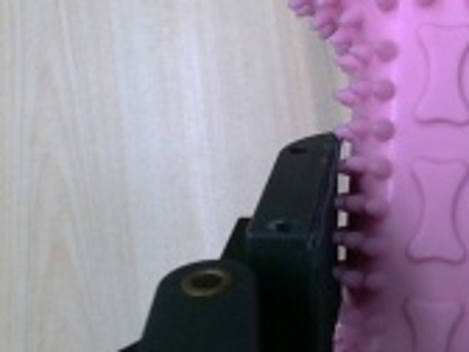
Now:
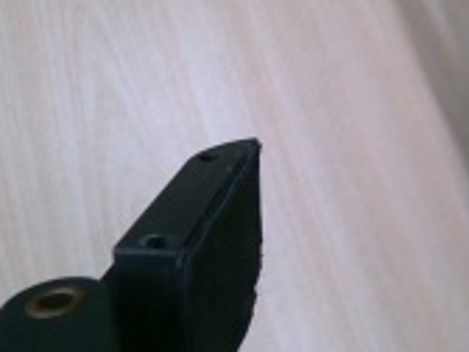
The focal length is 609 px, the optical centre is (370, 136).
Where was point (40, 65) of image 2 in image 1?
[3, 207]
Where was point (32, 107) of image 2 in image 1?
out of view
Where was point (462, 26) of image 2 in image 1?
hidden
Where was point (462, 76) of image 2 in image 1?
hidden
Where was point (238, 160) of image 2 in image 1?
on the gripper
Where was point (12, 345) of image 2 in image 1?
on the gripper
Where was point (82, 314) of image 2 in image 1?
on the gripper
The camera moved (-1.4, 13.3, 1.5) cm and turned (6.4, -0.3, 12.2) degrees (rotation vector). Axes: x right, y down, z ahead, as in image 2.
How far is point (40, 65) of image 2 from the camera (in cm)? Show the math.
Match in image 1: (3, 207)
Lens distortion: small
Corrected for the turn = (3, 207) rotated by (-6.4, 0.3, -12.2) degrees = (29, 355)
Shift in y = 355 - 65 = 290 px
Pixels from centre = 355 - 136 = 219 px
Depth = (focal length * move down - pixels from centre * move ahead) / shift = (609 * 13.3 - 219 * 1.5) / 290 = (8099.7 - 328.5) / 290 = 7771.2 / 290 = 26.8 cm
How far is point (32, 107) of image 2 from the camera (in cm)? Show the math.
Match in image 1: out of view, so can't triangulate
Estimated depth ~ 26.0 cm
